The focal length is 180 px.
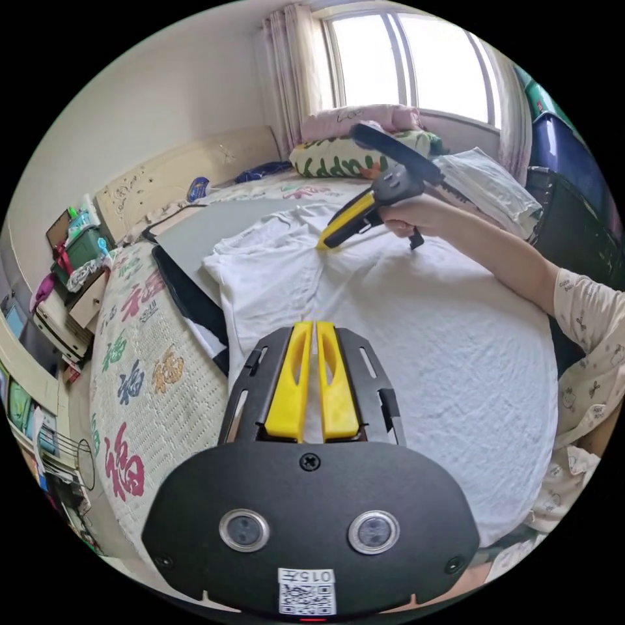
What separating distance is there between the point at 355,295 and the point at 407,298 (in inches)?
2.87

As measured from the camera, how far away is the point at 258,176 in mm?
1380

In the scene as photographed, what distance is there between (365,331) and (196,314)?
10.66 inches

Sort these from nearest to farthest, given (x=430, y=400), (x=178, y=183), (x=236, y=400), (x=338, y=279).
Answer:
1. (x=236, y=400)
2. (x=430, y=400)
3. (x=338, y=279)
4. (x=178, y=183)

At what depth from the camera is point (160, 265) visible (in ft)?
1.508

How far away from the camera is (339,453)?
48 mm

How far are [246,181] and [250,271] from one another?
171.4cm

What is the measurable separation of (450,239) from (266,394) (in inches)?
12.11

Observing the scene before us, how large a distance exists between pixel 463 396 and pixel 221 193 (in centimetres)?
184.9

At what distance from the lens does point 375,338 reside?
8.06 inches

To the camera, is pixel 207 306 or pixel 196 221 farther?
pixel 196 221

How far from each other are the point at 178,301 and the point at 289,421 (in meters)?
0.364

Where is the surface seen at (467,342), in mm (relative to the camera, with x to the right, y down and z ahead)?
(188, 28, 181)

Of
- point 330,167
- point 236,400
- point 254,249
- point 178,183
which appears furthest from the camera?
point 178,183

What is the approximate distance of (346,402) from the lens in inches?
2.78

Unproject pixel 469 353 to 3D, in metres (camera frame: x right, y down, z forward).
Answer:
(0.185, 0.041, 0.172)

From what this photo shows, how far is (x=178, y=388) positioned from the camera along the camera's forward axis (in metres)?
0.201

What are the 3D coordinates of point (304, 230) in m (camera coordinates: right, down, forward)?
(-0.026, -0.205, 0.398)

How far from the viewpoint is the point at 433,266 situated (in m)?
0.272

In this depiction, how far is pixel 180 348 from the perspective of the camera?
9.42 inches

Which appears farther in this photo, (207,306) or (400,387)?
(207,306)

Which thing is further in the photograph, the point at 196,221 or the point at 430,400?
the point at 196,221

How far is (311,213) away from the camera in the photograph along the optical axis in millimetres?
432
